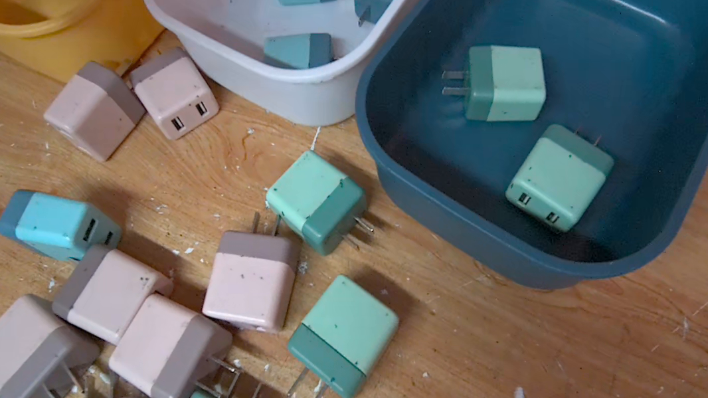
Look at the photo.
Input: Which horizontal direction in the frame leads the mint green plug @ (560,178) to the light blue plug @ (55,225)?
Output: left
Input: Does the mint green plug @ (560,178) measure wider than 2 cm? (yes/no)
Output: Yes.
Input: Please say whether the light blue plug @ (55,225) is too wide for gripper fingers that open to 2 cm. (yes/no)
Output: Yes.
